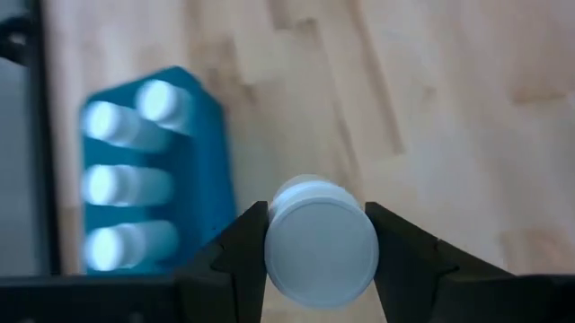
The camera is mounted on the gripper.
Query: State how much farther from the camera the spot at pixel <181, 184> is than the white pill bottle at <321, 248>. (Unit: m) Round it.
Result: 0.22 m
